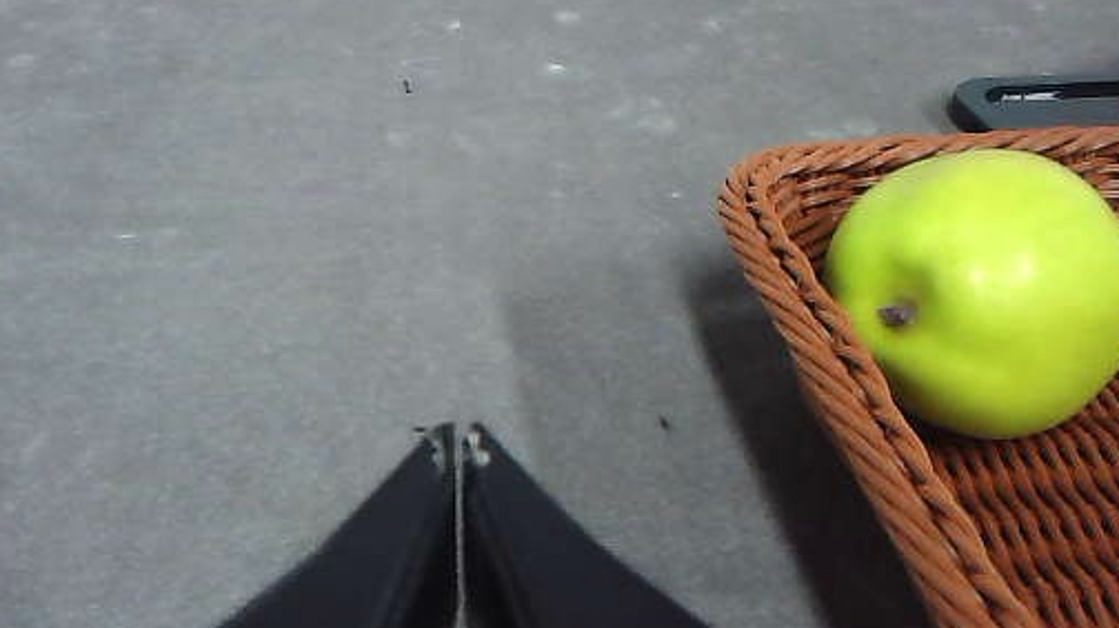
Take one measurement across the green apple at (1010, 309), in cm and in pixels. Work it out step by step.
Real span: about 7.1 cm
Opposite edges: (906, 165), (1083, 410)
Span in pixels = sqrt((1083 - 906)^2 + (410 - 165)^2) = 302 px
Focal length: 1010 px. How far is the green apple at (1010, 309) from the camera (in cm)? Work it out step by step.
Depth = focal length * real span / span in pixels = 1010 * 7.1 / 302 = 23.7 cm
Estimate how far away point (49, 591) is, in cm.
25.5
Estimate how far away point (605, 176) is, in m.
0.416
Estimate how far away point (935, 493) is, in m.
0.191
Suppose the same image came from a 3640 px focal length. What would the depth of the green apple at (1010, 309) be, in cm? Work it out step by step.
Depth = focal length * real span / span in pixels = 3640 * 7.1 / 302 = 85.6 cm
